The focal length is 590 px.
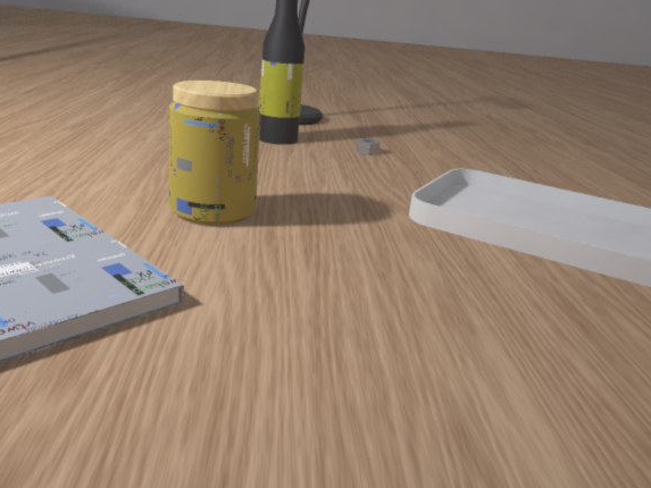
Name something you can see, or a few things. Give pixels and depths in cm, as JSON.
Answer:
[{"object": "tray", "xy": [560, 220], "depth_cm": 65.3}, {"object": "jar", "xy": [214, 151], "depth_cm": 52.0}, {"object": "nut", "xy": [368, 146], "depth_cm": 85.1}, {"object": "bottle", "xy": [282, 67], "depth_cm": 82.2}]

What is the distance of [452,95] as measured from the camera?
1519 millimetres

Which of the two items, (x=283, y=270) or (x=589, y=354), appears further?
(x=283, y=270)

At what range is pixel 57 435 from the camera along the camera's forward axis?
11.32 inches

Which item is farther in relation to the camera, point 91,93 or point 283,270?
point 91,93

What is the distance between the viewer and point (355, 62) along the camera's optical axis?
205.8cm

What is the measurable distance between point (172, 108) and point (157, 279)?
7.31 inches

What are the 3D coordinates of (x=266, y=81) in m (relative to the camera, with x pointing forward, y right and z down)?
(0.837, -0.084, -0.231)

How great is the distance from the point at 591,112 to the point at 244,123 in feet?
3.989

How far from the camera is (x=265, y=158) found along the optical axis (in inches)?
31.03

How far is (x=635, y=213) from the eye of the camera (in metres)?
0.665

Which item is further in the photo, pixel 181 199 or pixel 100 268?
pixel 181 199

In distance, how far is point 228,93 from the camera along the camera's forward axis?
51.2 cm

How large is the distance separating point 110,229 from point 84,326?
0.171m

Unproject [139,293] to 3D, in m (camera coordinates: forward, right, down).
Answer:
(0.392, -0.123, 0.033)

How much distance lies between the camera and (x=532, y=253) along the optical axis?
0.560m

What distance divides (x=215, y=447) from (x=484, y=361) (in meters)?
0.183

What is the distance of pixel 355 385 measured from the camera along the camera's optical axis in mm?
347
